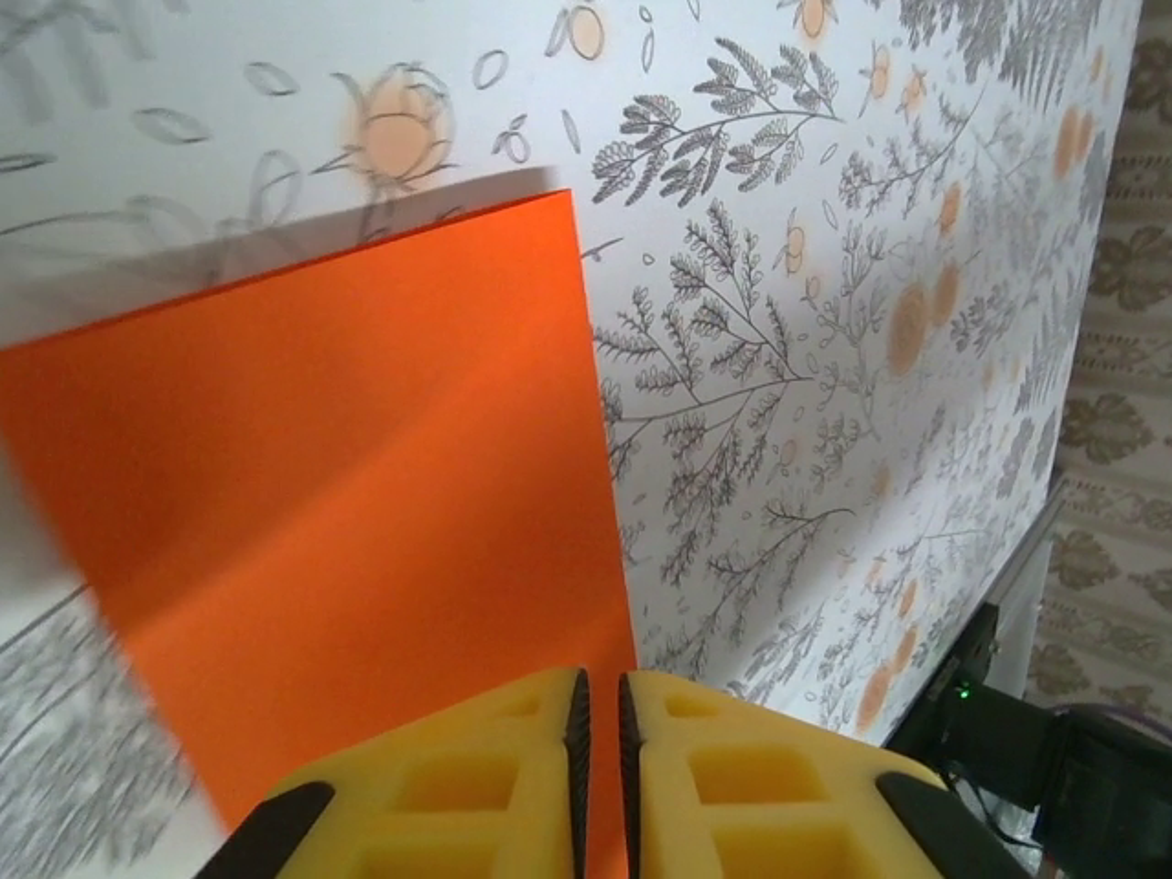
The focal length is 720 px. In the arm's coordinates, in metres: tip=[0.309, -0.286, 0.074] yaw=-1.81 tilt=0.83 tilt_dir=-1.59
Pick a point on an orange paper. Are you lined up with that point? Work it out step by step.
Orange paper: at (319, 477)
Where the gripper would land if lowered vertically: (382, 573)
Gap right in the picture ≈ -0.009 m
Gap up in the picture ≈ 0.021 m
Picture right, in the arm's axes = (cos(yaw), sin(yaw)) = (cos(-1.81), sin(-1.81)) = (-0.237, -0.972)
Picture up, in the arm's axes = (-sin(yaw), cos(yaw)) = (0.972, -0.237)
Move = gap right × picture right + gap up × picture up = -0.009 × (-0.237, -0.972) + 0.021 × (0.972, -0.237) = (0.023, 0.004) m
New position = tip + move = (0.309, -0.286) + (0.023, 0.004) = (0.332, -0.282) m
Distance to move = √(0.023² + 0.004²) = 0.023 m
Lined up (within 0.02 m)? 0.023 ≥ 0.02, so no
